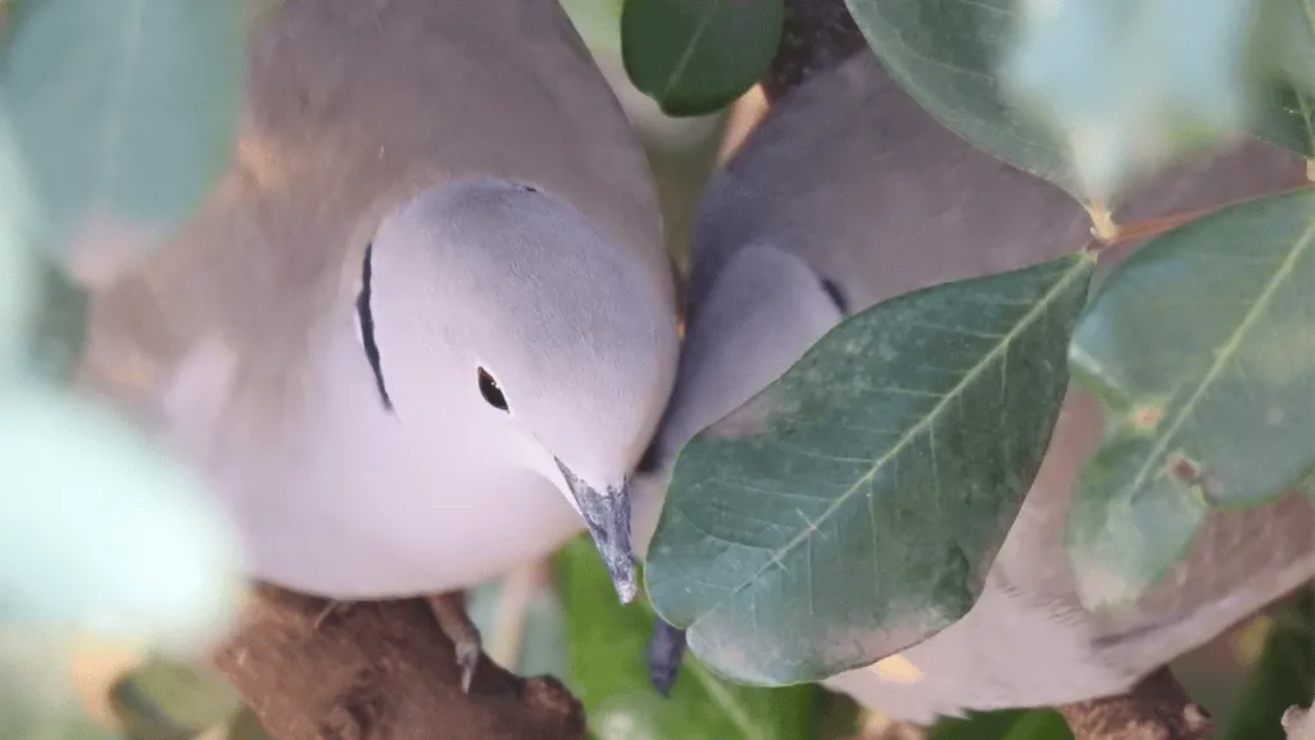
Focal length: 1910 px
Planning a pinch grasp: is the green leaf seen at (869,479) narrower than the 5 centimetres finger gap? yes
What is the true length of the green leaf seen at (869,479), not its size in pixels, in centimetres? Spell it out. six centimetres
